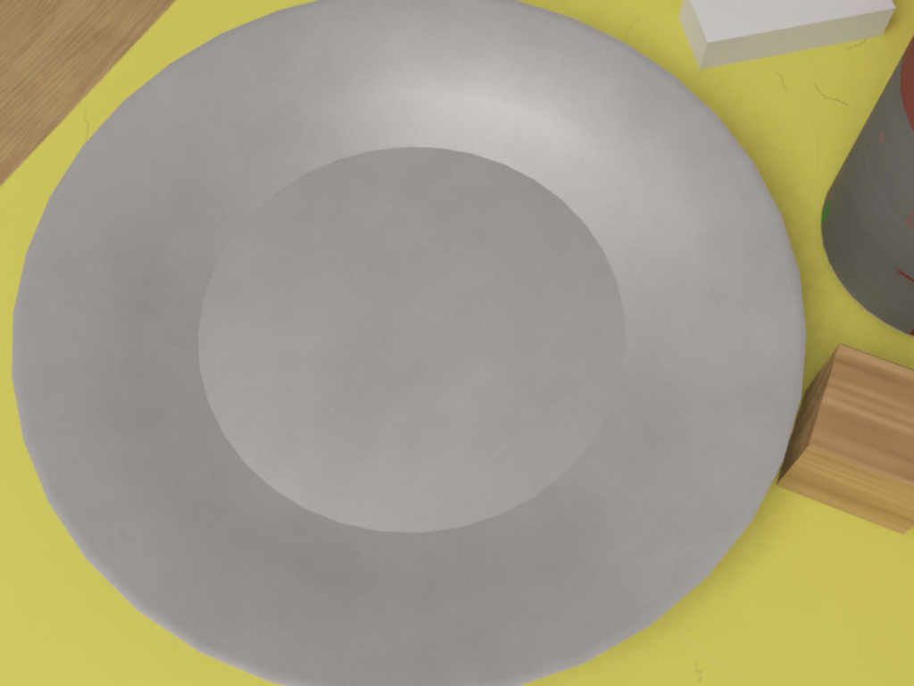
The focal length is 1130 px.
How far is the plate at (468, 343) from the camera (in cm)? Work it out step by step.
Real span: about 22.3 cm
Edge pixels: (12, 343), (805, 343)
Apparent span = 805 - 12 = 793 px
Distance = focal length * real span / apparent span = 1130 * 22.3 / 793 = 31.8 cm
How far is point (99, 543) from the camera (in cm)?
29.5
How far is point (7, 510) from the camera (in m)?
0.323
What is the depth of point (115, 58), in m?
1.468
